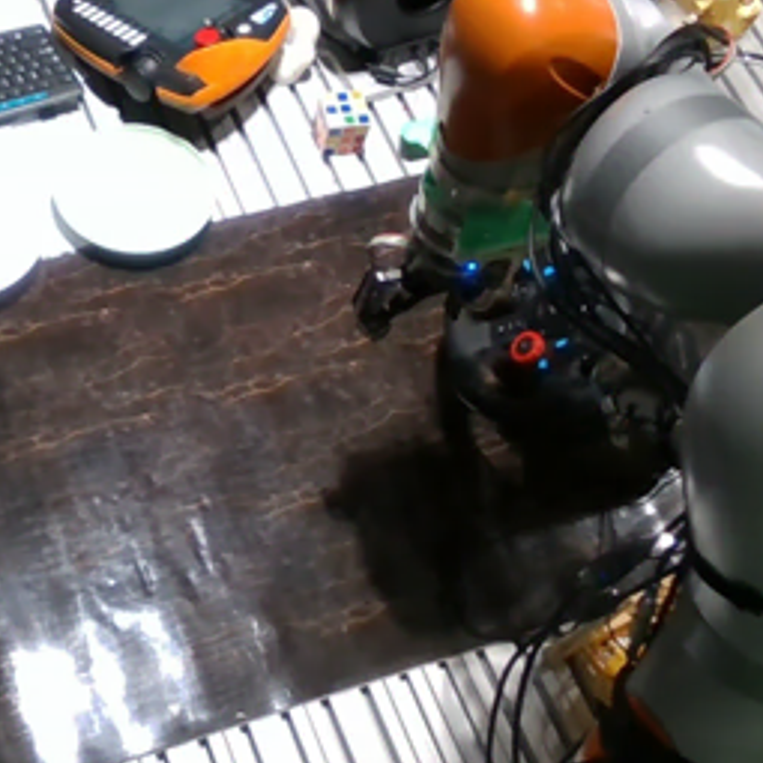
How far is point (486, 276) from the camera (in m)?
1.307
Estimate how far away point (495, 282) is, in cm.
129.7
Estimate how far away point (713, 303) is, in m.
0.846
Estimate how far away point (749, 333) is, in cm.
73.5
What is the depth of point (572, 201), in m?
0.895
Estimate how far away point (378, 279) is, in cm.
123.1
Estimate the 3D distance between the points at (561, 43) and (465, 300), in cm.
39.6
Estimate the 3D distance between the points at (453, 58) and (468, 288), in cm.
31.3
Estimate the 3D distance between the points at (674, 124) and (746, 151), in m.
0.048
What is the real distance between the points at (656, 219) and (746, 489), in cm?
19.5
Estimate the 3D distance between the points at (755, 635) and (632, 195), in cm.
28.2
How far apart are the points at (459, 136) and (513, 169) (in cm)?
4.9
